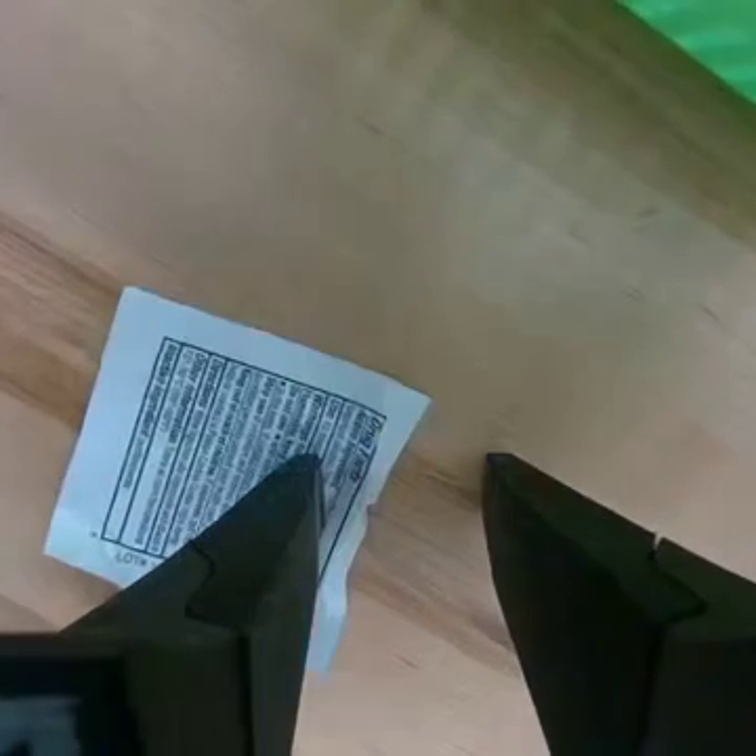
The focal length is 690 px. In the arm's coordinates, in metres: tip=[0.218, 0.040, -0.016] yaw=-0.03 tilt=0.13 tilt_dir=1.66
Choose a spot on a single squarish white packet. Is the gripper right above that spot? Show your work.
Single squarish white packet: pixel (217, 450)
Spot straight below the gripper: (415, 486)
Error right in the picture ≈ -0.031 m
Error up in the picture ≈ 0.007 m
Picture right, in the arm's axes = (cos(yaw), sin(yaw)) = (cos(-0.03), sin(-0.03)) = (1.000, -0.030)
Picture up, in the arm's axes = (-sin(yaw), cos(yaw)) = (0.030, 1.000)
Move = error right × picture right + error up × picture up = -0.031 × (1.000, -0.030) + 0.007 × (0.030, 1.000) = (-0.031, 0.008) m
New position = tip + move = (0.218, 0.040) + (-0.031, 0.008) = (0.187, 0.048) m
Distance to move = √((-0.031)² + 0.008²) = 0.032 m
Lined up (within 0.02 m)? 0.032 ≥ 0.02, so no
